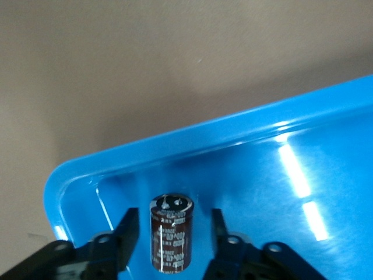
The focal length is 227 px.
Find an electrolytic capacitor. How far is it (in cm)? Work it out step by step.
Position in the image: (171, 234)
Opposite edges: (151, 234), (191, 234)
Size in pixels = 191 - 151 = 40 px
Physical size ≈ 2.5 cm
Distance = focal length * physical size / size in pixels = 227 * 2.5 / 40 = 14.2 cm
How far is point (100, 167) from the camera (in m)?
0.139
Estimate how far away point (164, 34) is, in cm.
14.6
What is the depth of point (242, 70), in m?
0.144
